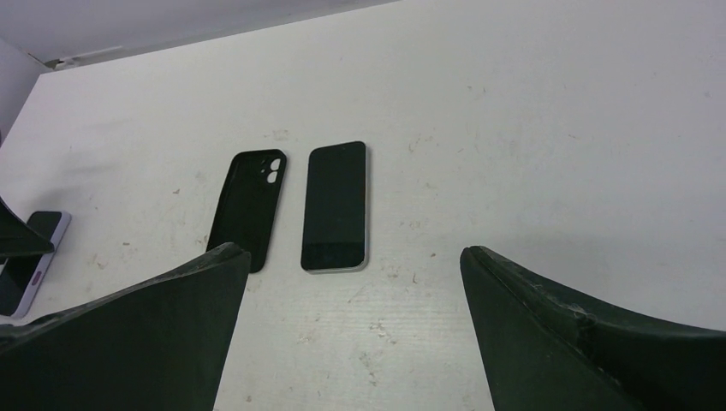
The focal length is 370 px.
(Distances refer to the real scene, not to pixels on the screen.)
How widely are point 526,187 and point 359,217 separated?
0.538 ft

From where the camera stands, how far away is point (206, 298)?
0.364 feet

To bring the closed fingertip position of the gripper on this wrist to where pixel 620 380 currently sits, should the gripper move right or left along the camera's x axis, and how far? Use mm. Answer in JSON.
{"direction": "right", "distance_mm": 46}

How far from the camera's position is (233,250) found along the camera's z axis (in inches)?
5.35

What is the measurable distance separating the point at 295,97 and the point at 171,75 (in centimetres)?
26.0

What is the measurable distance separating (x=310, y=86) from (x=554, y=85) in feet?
0.967

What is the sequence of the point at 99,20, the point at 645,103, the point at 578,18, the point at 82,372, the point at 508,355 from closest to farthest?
the point at 82,372 → the point at 508,355 → the point at 645,103 → the point at 578,18 → the point at 99,20

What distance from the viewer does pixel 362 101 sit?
459 millimetres

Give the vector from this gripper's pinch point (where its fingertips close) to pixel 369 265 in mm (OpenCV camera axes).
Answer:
(12, 42, 218)

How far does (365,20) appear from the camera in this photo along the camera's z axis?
0.521 metres

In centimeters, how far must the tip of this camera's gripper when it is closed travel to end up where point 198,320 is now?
6.4

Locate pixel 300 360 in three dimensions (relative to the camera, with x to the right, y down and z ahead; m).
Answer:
(-0.057, 0.146, 0.349)

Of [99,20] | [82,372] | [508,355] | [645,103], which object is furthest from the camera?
[99,20]

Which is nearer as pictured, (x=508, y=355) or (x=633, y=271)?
(x=508, y=355)

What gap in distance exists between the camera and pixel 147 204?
498 mm

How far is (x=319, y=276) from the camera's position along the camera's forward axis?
378 mm

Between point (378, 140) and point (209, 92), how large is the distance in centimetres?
29.8

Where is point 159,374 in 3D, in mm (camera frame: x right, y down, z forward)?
(-46, 39, 85)

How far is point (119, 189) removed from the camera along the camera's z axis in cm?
52.8

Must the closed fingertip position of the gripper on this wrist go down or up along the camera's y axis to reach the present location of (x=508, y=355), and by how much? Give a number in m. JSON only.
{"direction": "down", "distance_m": 0.025}

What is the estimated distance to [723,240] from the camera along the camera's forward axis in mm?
288

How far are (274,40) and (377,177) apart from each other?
311 mm

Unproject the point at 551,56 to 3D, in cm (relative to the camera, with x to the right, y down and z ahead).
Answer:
(21.0, -16.3, 40.3)

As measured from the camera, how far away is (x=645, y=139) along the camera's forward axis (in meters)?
0.336

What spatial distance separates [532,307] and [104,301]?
101 millimetres

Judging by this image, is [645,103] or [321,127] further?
[321,127]
